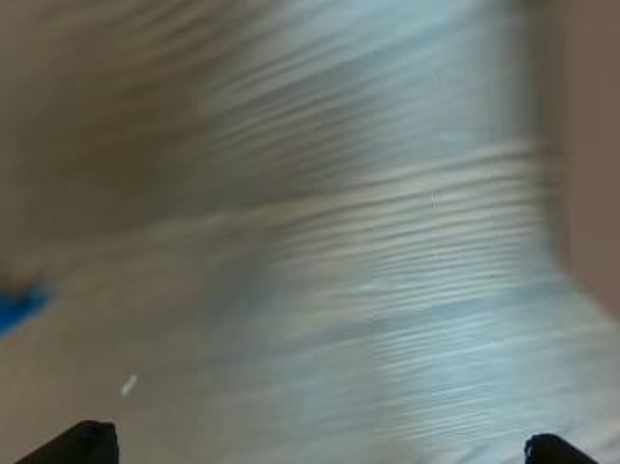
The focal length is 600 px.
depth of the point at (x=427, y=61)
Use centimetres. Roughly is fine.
25
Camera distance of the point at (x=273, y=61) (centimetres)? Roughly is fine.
25
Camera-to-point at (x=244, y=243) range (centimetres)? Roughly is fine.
27
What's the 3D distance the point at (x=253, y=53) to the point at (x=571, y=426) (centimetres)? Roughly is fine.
25
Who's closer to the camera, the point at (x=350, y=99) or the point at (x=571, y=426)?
point at (x=350, y=99)
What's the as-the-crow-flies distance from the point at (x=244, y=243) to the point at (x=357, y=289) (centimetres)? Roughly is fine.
6
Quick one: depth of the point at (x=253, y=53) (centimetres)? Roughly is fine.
24
